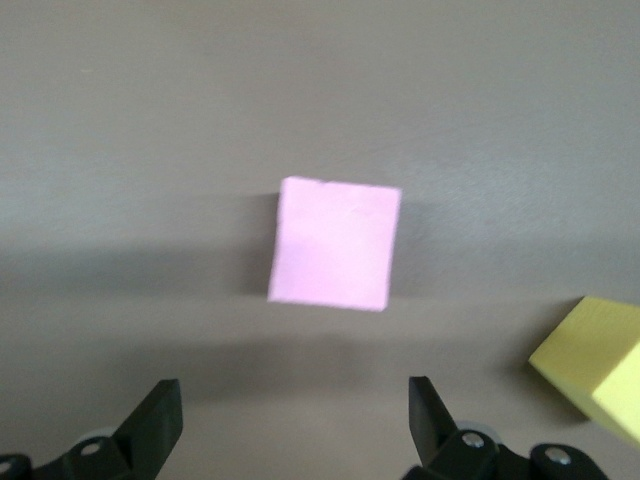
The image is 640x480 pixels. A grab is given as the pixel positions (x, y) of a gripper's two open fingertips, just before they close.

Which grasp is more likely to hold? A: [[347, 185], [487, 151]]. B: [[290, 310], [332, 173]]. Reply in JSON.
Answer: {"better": "B", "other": "finger_hits_object"}

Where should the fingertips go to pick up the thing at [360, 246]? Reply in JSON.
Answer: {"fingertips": [[262, 236], [399, 251]]}

